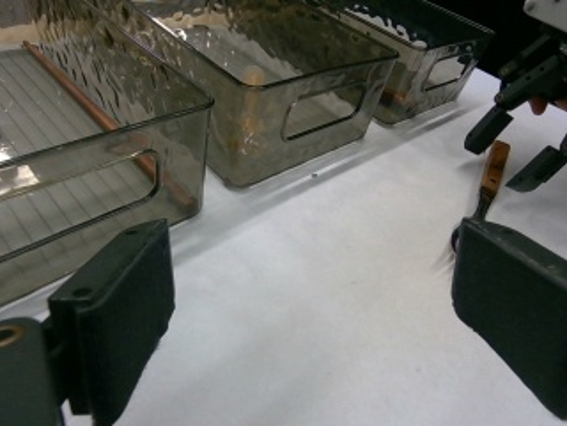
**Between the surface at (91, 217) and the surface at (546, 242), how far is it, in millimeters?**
315

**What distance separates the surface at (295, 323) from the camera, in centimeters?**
19.8

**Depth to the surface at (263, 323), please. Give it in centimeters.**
19.4

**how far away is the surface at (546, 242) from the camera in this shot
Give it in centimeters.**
28.8

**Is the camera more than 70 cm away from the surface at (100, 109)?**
Nope

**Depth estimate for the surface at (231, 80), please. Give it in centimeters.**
21.2

